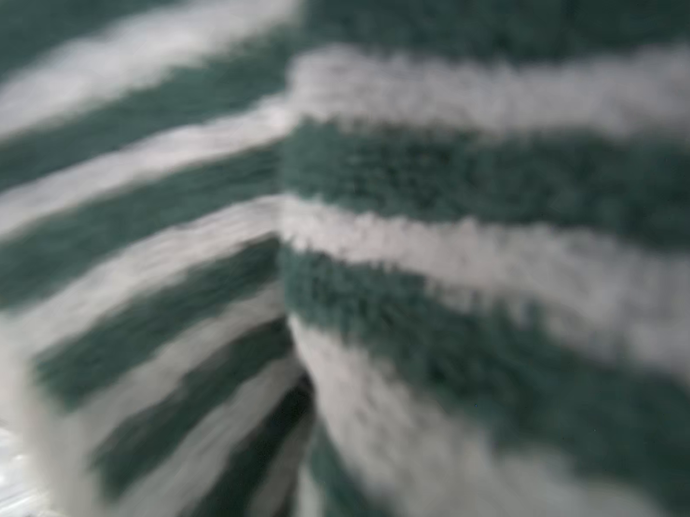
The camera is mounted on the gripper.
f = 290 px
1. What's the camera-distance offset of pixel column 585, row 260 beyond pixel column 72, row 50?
2.0 cm.
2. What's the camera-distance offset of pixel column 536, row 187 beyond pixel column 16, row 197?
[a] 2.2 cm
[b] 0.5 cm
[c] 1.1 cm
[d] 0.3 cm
a
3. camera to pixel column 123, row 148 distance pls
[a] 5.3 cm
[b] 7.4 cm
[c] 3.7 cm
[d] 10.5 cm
a
